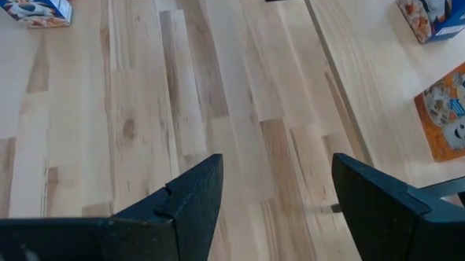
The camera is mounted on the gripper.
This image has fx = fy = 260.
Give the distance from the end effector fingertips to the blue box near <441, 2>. about 280 millimetres
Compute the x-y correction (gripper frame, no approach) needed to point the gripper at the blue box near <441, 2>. 184 millimetres right / 78 millimetres up
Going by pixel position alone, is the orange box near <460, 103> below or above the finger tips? above
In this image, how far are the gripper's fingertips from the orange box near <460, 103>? about 199 millimetres
